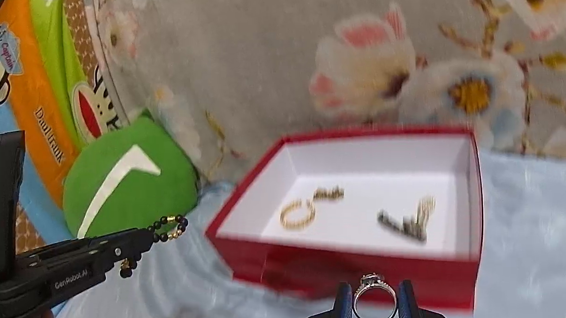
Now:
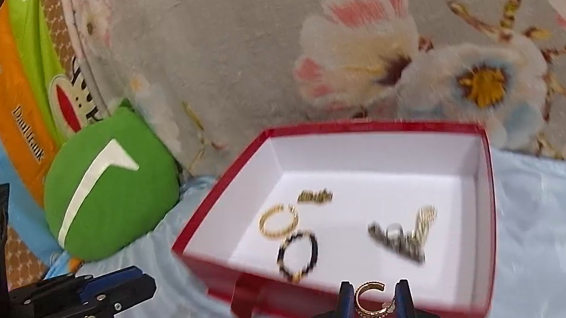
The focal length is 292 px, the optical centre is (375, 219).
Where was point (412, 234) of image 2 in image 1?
[415, 220]
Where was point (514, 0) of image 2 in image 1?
[493, 21]
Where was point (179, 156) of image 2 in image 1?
[198, 163]
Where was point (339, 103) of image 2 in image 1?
[349, 113]
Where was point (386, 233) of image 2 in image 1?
[392, 220]
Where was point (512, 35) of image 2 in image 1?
[492, 51]
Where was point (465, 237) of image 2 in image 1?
[460, 221]
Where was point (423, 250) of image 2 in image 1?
[424, 232]
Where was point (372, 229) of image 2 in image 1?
[380, 217]
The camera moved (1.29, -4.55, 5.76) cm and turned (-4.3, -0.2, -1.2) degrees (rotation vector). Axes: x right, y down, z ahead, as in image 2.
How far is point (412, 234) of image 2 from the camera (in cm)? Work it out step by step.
Match in image 1: (415, 220)
Lens distortion: small
Without the rotation = (415, 220) rotated by (4.3, 0.2, 1.2) degrees = (416, 199)
Disparity in y = 199 - 234 = -35 px
Pixels from centre = 199 - 219 = -20 px
Depth = (focal length * move down - pixels from centre * move ahead) / disparity = (292 * (-4.55) - (-20) * 5.76) / (-35) = (-1328.6 - (-115.2)) / (-35) = -1213.4 / (-35) = 34.7 cm
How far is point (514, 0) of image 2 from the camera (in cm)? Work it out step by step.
Match in image 1: (493, 21)
Lens distortion: too large to triangulate
Depth: about 23.7 cm
